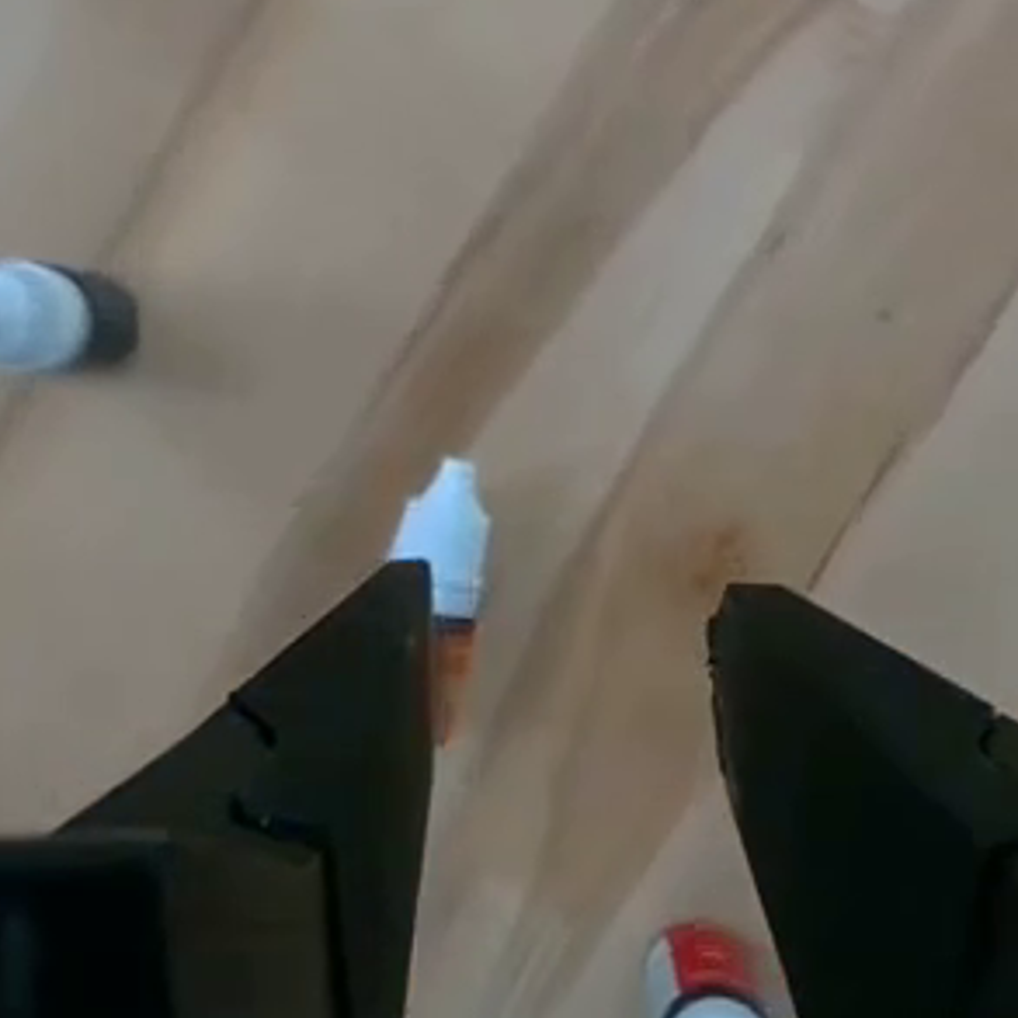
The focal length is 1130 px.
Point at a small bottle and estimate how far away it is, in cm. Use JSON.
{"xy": [29, 317], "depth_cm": 16.7}
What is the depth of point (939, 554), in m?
0.198
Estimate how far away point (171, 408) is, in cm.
20.4
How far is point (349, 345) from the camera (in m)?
0.202
